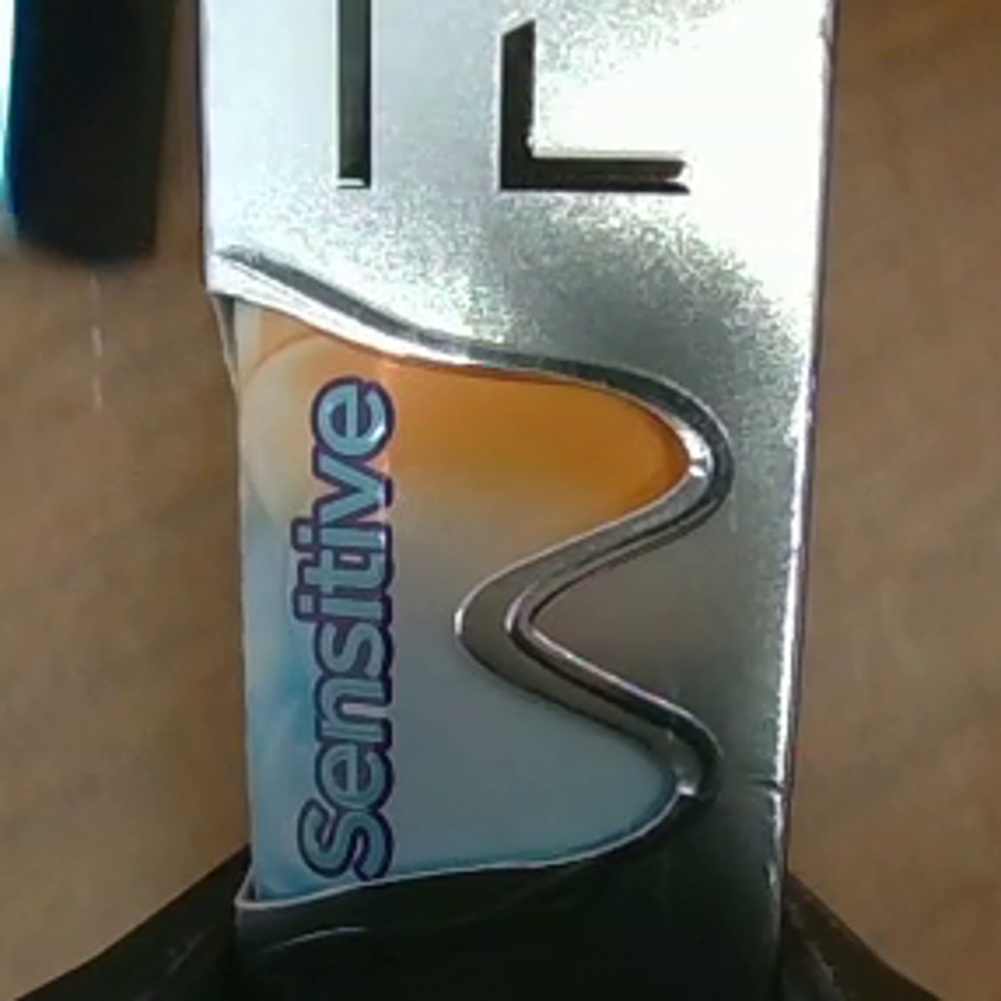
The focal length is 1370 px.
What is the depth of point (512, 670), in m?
0.11
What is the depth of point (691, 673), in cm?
10.9
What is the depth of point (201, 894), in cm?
12.3
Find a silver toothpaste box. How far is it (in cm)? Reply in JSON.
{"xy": [516, 43], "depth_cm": 10.2}
